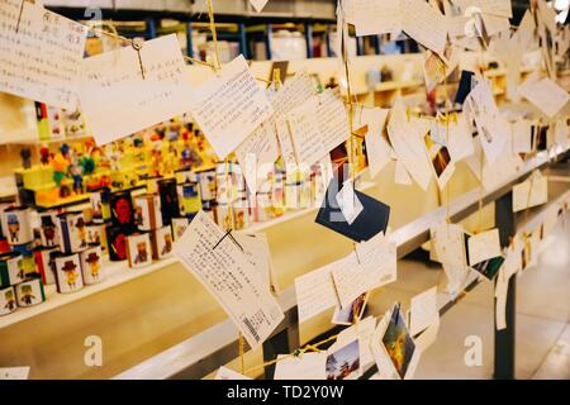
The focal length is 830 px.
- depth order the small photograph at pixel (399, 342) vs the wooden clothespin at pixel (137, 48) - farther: small photograph
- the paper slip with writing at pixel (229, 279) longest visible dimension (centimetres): 16.5
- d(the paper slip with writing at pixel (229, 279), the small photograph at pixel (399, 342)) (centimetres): 35.4
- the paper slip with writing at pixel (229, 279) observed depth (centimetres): 101.3
